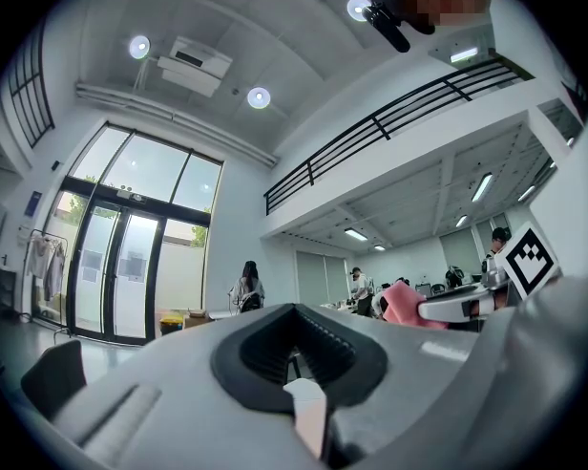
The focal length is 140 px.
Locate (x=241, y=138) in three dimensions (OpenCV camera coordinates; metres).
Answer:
(-1.443, -2.703, 3.436)

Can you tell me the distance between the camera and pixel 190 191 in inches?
105.35

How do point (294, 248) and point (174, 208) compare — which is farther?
point (294, 248)

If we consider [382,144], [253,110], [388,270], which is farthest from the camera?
[388,270]

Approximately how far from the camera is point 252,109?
3.095m

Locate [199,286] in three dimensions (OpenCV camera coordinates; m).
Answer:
(-1.768, 0.970, 2.357)

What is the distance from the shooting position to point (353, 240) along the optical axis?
4.650 metres

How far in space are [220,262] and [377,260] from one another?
5.676 meters

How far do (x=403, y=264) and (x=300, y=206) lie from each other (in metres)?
4.897

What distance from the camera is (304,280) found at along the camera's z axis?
397.9 cm

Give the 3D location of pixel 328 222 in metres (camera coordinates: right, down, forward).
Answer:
(0.803, -0.296, 3.267)

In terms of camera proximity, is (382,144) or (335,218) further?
(335,218)

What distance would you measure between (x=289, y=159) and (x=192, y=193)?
8.135 ft

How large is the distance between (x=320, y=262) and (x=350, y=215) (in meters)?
2.512

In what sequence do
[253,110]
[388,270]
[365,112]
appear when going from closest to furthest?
1. [365,112]
2. [253,110]
3. [388,270]

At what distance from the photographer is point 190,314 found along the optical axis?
1.730 metres

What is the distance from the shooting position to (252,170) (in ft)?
12.242

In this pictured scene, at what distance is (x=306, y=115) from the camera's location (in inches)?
114.47

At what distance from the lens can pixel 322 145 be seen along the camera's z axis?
269.1 cm

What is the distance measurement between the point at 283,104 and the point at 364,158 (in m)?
3.087

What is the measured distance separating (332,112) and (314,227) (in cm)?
279.5

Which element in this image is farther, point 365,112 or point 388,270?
point 388,270

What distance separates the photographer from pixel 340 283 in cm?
521.1
